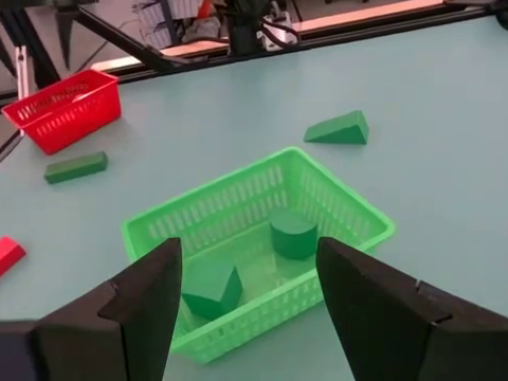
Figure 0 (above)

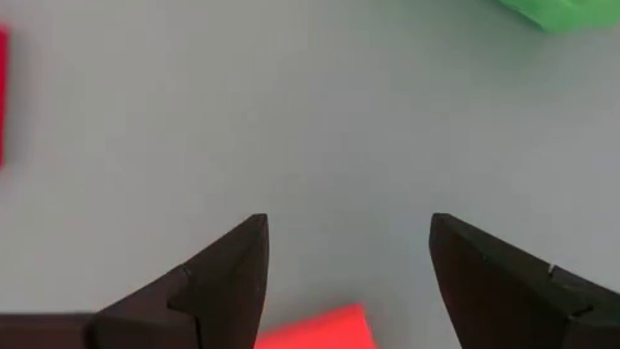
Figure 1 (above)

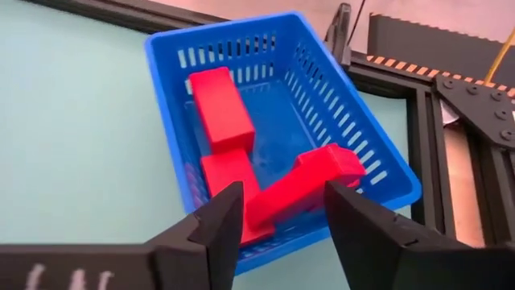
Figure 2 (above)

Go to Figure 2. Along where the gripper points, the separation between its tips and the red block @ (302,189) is one centimetre.
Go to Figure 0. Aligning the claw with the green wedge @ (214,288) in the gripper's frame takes one centimetre to the left and eight centimetres down.
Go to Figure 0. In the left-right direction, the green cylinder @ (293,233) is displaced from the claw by four centimetres to the right.
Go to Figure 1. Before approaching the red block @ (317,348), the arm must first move one centimetre to the left and six centimetres down.
